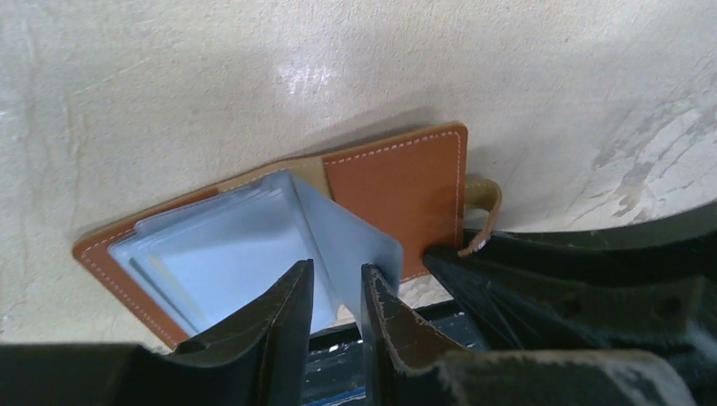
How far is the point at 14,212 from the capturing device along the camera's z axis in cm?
13.3

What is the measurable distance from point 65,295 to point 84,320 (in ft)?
0.056

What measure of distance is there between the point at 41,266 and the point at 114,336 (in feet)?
0.170

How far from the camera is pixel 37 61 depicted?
0.111 metres

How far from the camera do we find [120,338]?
0.602 ft

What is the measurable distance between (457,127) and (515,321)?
87 millimetres

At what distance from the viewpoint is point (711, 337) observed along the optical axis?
10.5 centimetres

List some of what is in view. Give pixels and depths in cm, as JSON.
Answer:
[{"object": "leaf", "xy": [351, 234], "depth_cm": 16.7}]

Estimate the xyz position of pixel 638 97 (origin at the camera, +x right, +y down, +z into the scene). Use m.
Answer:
(0.154, -0.058, 0.213)

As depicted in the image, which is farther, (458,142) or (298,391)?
(458,142)

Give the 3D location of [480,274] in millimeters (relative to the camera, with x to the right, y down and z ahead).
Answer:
(55, 33, 177)

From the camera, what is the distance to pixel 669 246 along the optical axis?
0.141 metres

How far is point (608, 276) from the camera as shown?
0.162 metres

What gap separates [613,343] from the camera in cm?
12.7

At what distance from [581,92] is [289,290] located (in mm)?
176

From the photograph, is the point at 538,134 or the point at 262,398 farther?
the point at 538,134

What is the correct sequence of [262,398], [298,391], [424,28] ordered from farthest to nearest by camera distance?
[424,28] > [298,391] > [262,398]

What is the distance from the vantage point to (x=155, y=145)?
13.7 cm
